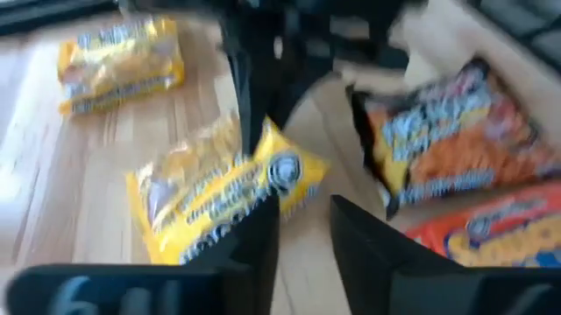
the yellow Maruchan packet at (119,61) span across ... 4.9 in
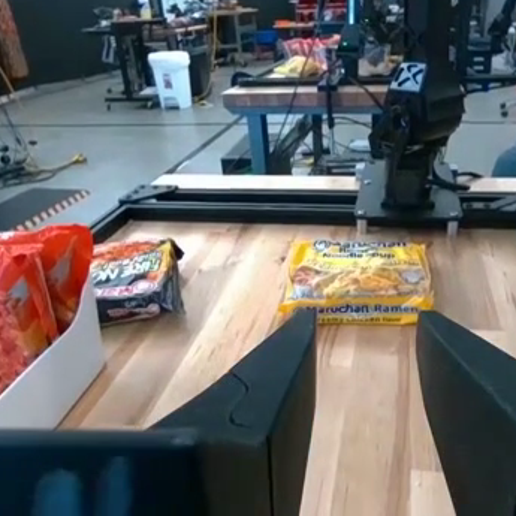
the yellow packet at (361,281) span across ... 4.9 in
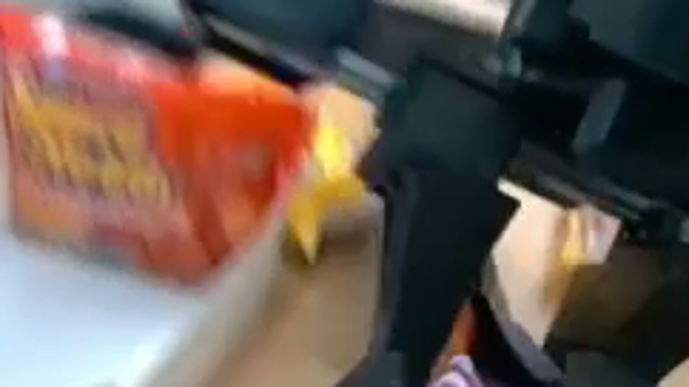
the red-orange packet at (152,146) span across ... 5.0 in
